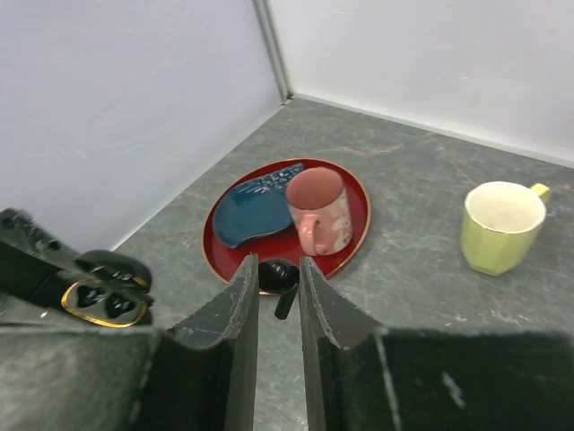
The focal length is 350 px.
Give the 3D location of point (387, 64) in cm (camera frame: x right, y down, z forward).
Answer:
(20.7, -30.7, 70.4)

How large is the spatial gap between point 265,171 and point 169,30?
1.119ft

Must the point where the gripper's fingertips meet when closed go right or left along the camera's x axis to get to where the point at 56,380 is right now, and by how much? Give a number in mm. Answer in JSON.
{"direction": "left", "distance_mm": 19}

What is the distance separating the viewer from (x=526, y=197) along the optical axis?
1.361 ft

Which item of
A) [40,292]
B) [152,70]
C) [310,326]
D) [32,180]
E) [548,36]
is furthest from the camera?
[152,70]

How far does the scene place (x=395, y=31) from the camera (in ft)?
2.126

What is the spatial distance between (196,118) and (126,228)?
301 millimetres

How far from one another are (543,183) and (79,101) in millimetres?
808

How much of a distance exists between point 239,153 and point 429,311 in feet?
1.745

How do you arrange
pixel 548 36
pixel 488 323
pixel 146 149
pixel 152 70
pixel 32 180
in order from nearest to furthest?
pixel 488 323, pixel 548 36, pixel 32 180, pixel 152 70, pixel 146 149

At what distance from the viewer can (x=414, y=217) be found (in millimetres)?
573

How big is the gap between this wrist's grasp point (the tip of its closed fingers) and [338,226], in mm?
375

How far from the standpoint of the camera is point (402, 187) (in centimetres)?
62.2

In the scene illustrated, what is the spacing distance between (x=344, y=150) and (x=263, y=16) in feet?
1.263

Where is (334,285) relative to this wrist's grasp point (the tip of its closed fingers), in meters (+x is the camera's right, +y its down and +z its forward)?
(0.076, 0.084, 0.385)

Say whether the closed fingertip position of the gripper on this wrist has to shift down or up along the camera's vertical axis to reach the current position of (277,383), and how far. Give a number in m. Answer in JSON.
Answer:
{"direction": "down", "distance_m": 0.024}

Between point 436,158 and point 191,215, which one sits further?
point 191,215

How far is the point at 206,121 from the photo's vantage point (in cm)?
84.2

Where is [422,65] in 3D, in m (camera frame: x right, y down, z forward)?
(0.259, -0.283, 0.655)

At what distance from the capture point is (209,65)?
2.588ft

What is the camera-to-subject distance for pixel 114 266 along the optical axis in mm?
216

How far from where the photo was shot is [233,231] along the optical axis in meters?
0.614

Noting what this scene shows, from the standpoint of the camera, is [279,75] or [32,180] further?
[279,75]

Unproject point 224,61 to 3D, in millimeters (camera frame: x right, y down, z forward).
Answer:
(-141, -360, 813)

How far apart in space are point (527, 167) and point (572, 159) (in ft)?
0.231

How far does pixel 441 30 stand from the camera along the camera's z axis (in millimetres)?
590

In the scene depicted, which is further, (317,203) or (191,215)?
(191,215)
